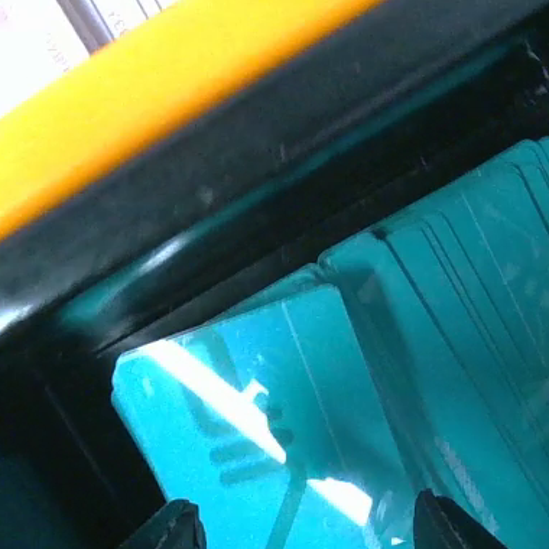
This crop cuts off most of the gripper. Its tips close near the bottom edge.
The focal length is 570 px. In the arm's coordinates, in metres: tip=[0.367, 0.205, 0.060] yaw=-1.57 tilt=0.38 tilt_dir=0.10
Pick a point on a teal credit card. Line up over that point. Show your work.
Teal credit card: pixel (252, 412)
Spot straight below the gripper: (315, 471)
Gap right in the image ≈ -0.014 m
Gap up in the image ≈ 0.013 m
Image right, in the arm's axes = (cos(yaw), sin(yaw)) = (cos(-1.57), sin(-1.57)) = (0.001, -1.000)
Image up, in the arm's axes = (-sin(yaw), cos(yaw)) = (1.000, 0.001)
Move = gap right × image right + gap up × image up = -0.014 × (0.001, -1.000) + 0.013 × (1.000, 0.001) = (0.013, 0.014) m
Target = tip + move = (0.367, 0.205) + (0.013, 0.014) = (0.380, 0.219) m
Distance to move = √(0.013² + 0.014²) = 0.019 m
Lined up to begin with (within 0.02 m)? 0.019 < 0.02, so yes
